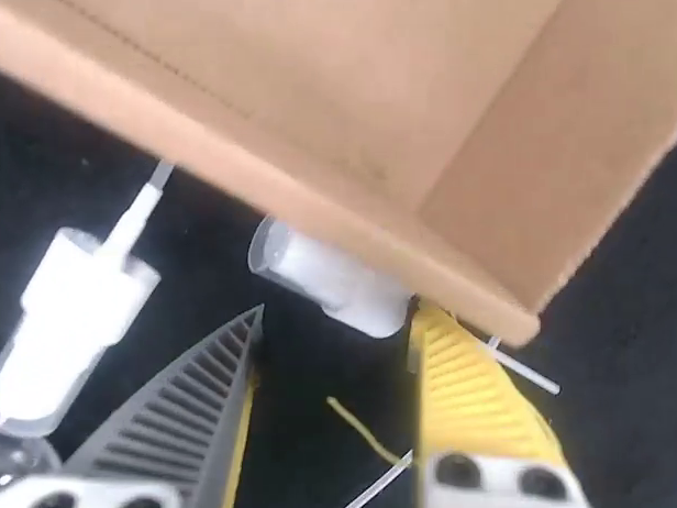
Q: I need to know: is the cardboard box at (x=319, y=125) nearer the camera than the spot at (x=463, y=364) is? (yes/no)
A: no
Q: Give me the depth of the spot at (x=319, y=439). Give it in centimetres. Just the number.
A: 16.9
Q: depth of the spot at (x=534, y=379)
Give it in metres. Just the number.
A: 0.189
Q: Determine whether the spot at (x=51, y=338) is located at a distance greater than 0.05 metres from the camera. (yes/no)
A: yes
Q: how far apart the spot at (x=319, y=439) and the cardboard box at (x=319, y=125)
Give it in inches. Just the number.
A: 4.1
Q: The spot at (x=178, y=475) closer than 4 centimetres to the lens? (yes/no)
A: no
